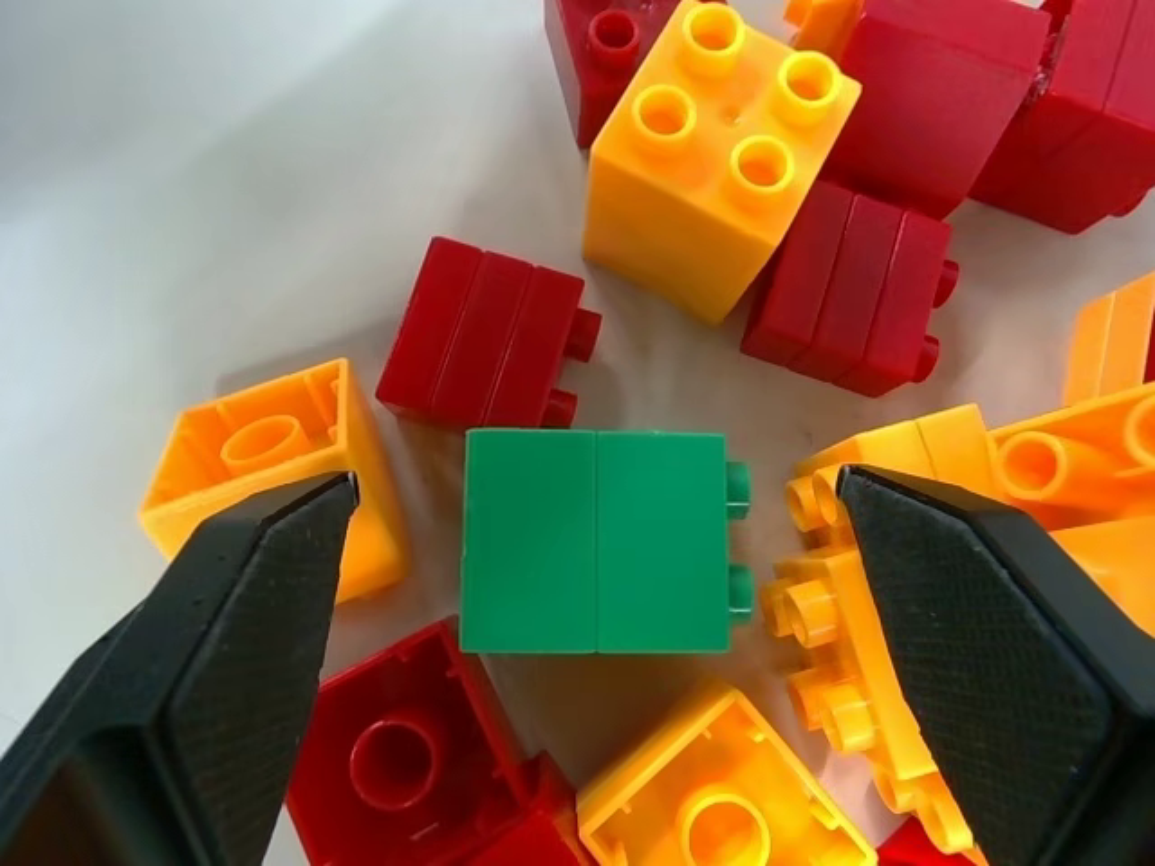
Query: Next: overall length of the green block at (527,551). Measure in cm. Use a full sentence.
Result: The maximum extent of the green block at (527,551) is roughly 3.1 centimeters.
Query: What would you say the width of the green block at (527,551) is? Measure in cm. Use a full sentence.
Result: The true width of the green block at (527,551) is 1.8 centimeters.
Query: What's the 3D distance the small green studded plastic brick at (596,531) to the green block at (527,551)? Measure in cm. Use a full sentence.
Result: distance from the small green studded plastic brick at (596,531) to the green block at (527,551) is roughly 1.0 centimeters
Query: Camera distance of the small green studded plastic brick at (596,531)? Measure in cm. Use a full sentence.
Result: Measured from the camera, the small green studded plastic brick at (596,531) is 10.1 centimeters away.
